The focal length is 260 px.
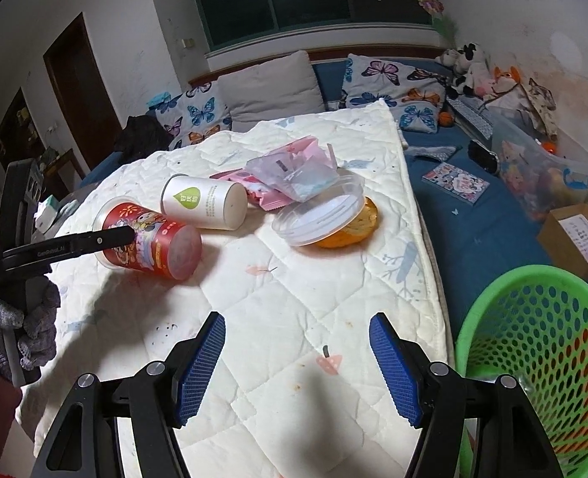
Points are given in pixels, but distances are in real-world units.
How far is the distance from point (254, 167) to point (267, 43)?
2201mm

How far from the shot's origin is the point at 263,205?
0.892 ft

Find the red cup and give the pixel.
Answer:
(155, 247)

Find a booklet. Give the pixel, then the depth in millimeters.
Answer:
(454, 185), 736 millimeters

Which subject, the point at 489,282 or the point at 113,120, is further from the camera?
the point at 113,120

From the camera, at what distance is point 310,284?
0.215 m

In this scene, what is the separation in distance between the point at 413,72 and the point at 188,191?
1451 millimetres

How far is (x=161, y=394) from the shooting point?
0.201 feet

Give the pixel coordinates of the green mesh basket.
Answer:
(475, 315)

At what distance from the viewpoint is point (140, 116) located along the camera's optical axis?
1.589m

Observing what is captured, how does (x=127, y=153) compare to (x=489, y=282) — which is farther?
(x=127, y=153)

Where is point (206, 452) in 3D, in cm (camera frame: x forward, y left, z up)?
(12.5, 6.1, -14.5)

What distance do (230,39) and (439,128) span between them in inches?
79.17

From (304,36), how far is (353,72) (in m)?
0.911

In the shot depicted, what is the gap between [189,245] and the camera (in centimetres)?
23.9

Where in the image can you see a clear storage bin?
[547, 175]

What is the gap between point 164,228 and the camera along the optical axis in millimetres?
222

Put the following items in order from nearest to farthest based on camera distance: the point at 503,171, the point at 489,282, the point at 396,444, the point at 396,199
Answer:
the point at 396,444, the point at 396,199, the point at 489,282, the point at 503,171

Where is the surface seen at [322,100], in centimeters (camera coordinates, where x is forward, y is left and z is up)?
(136.3, -16.2, 81.3)

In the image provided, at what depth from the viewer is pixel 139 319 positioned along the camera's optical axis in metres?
0.221

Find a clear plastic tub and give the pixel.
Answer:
(319, 218)

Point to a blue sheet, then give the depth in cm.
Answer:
[462,239], 58.0 cm

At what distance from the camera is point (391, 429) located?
119mm
